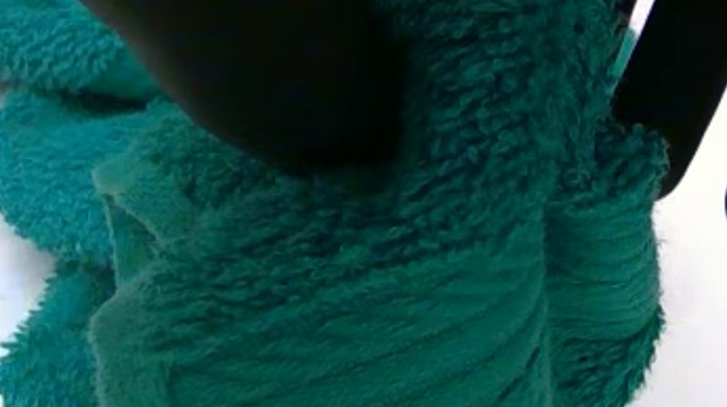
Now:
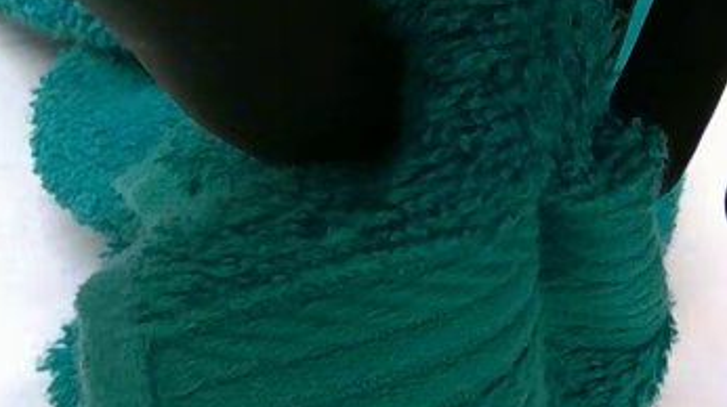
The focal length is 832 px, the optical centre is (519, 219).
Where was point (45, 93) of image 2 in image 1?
out of view
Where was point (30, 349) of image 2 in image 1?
out of view
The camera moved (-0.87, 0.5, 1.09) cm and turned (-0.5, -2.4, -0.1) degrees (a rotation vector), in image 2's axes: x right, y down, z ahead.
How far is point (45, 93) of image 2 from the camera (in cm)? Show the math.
Same point in image 1: out of view, so can't triangulate
Depth by eye: about 19.3 cm
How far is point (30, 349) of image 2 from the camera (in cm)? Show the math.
Same point in image 1: out of view, so can't triangulate
Depth by eye: about 16.8 cm
